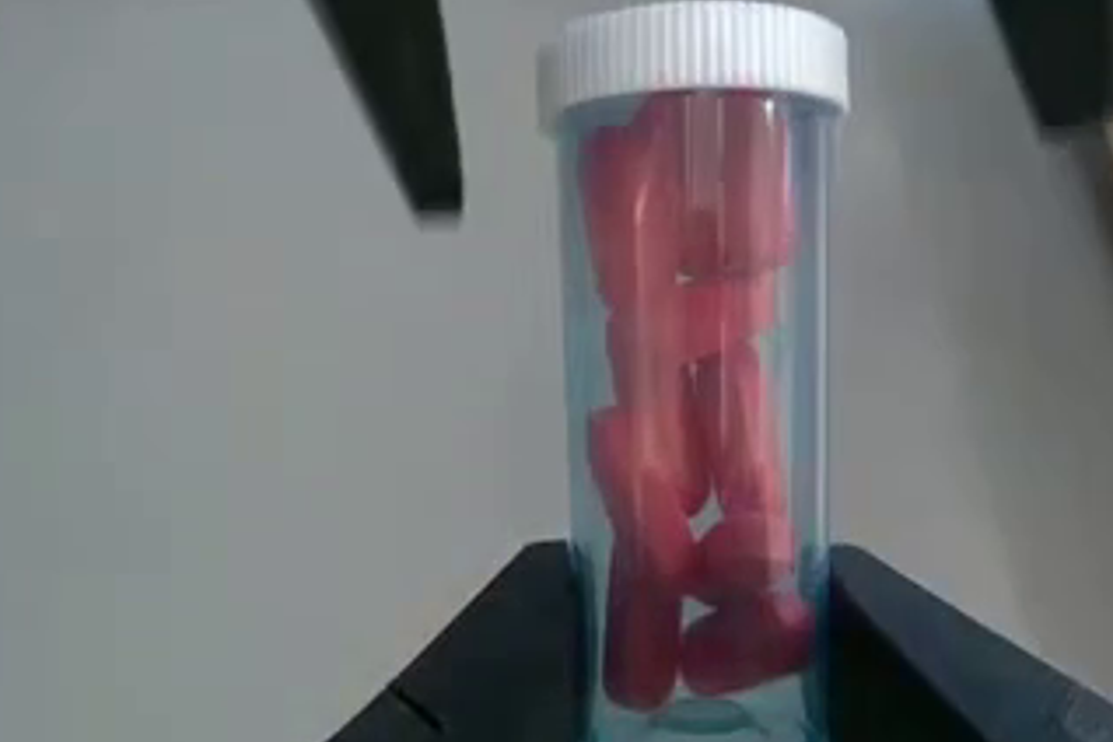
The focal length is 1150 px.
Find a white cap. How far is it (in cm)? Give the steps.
Location: (677, 47)
Opposite edges: (539, 66), (846, 51)
Apparent size = √((846 − 539)² + (66 − 51)²) = 307 px
Actual size ≈ 2.6 cm
Distance = focal length × actual size ÷ apparent size = 1150 × 2.6 ÷ 307 = 9.7 cm
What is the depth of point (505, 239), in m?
0.382
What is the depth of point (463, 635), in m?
0.085
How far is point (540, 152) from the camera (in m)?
0.399
